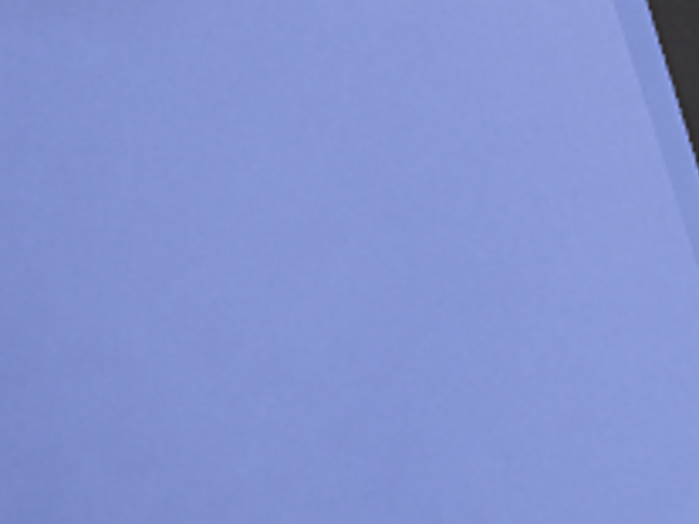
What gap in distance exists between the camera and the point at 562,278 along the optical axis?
0.137 meters

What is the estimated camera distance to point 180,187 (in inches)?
5.17

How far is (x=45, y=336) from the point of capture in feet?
0.449

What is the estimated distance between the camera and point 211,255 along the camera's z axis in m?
0.134

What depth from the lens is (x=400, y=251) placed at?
5.32 inches

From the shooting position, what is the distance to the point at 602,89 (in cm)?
13.0

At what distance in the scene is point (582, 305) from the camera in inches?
5.46
